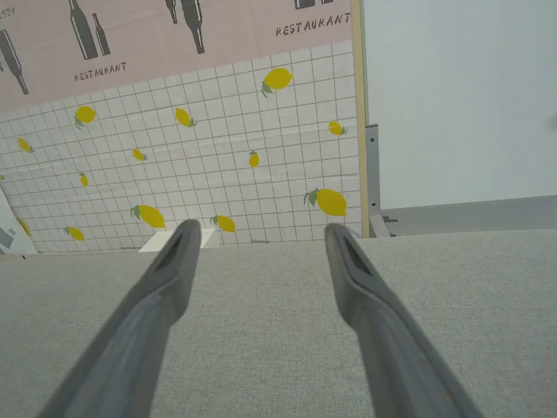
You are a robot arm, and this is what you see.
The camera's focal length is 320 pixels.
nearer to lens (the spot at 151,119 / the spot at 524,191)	spot at 151,119
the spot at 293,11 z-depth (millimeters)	717
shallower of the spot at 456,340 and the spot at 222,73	spot at 456,340
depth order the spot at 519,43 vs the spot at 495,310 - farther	spot at 519,43
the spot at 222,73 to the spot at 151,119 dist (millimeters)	249
